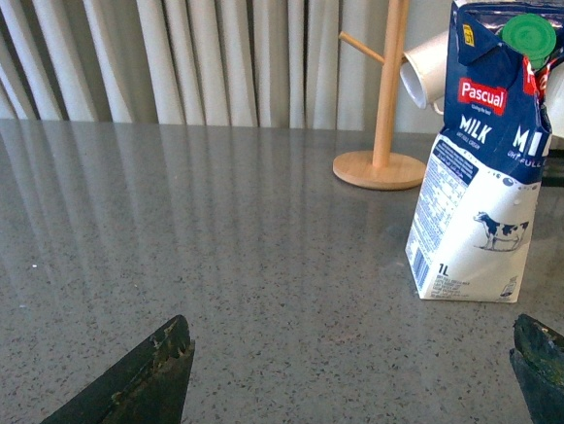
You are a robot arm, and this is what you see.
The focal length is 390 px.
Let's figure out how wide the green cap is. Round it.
3 cm.

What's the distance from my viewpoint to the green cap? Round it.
21 cm.

